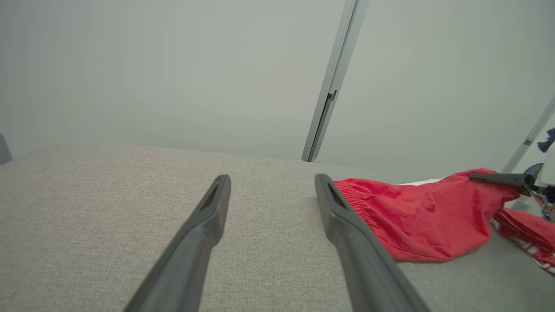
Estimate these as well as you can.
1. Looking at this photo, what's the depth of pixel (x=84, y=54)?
Around 52.6 cm
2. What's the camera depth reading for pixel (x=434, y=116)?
Around 80.8 cm
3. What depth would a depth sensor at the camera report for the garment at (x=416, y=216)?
Around 28.9 cm
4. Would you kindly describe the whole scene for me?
A broad, pale textured surface stretches in front of plain light walls, with the two dark fingers of a gripper in the foreground. On the right, a piece of red fabric is partly lifted by another dark tool, and more red and white fabric lies at the edge of the view.
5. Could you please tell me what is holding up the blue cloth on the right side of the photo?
The cloth is actually red, and a dark gripper-like tool seems to be holding its corner.
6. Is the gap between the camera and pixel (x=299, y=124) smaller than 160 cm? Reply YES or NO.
YES
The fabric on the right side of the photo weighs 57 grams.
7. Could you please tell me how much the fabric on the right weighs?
57 grams
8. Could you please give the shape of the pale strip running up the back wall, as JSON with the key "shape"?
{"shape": "long, narrow and straight"}
